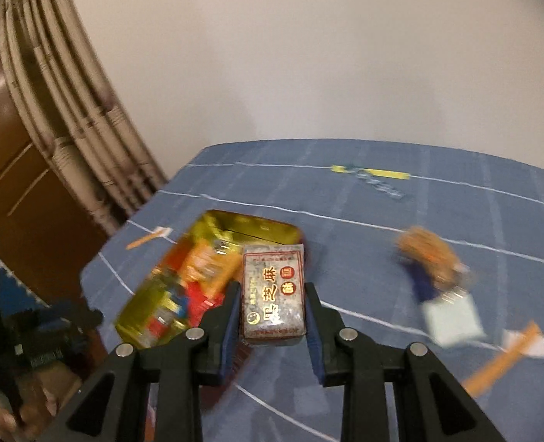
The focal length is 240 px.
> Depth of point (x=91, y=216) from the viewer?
Roughly 0.873 metres
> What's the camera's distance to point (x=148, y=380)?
Roughly 0.061 metres
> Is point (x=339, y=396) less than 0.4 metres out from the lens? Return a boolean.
True
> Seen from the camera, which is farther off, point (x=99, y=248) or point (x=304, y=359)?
Point (x=99, y=248)
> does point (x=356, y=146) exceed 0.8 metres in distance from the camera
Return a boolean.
False
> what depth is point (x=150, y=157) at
Roughly 1.048 metres
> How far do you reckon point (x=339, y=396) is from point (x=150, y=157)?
Roughly 1.206 metres
